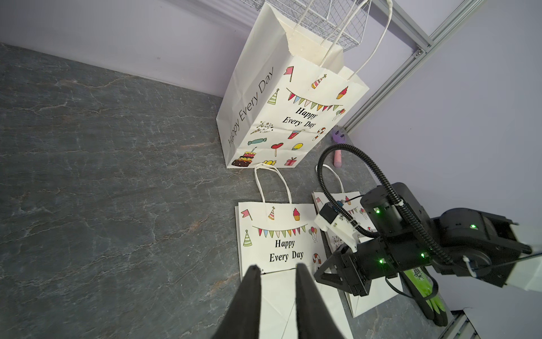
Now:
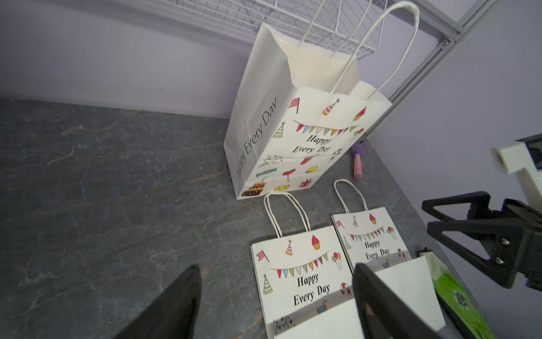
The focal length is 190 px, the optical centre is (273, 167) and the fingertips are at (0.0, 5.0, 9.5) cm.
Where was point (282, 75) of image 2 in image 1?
[280, 47]
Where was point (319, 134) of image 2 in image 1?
[306, 107]
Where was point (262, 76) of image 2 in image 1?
[261, 49]
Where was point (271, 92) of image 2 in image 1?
[269, 63]
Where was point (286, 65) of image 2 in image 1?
[284, 38]
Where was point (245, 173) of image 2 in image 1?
[237, 139]
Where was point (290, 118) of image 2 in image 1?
[284, 86]
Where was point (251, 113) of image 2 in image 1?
[248, 84]
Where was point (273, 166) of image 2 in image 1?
[264, 135]
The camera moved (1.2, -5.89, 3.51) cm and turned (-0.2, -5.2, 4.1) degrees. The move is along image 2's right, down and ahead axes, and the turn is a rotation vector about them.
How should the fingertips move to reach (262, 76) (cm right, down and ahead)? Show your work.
In image 1: (261, 49)
Lens distortion: small, but non-square pixels can throw off triangulation
Depth ≈ 28.8 cm
Right of the camera ≈ -1.7 cm
Down from the camera ≈ -12.9 cm
Offset = (right, down, depth) - fingertips = (-1.7, -12.9, 28.8) - (0.0, 5.0, 9.5) = (-1.7, -17.9, 19.3) cm
If I closed now, would that point be between the fingertips? no
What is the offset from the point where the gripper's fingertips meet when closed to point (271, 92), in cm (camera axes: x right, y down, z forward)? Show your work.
In image 1: (269, 63)
Lens distortion: small, but non-square pixels can throw off triangulation
Depth ≈ 26.4 cm
Right of the camera ≈ -0.2 cm
Down from the camera ≈ -9.7 cm
Offset = (right, down, depth) - fingertips = (-0.2, -9.7, 26.4) - (0.0, 5.0, 9.5) = (-0.2, -14.7, 16.9) cm
If I closed now, would that point be between the fingertips? no
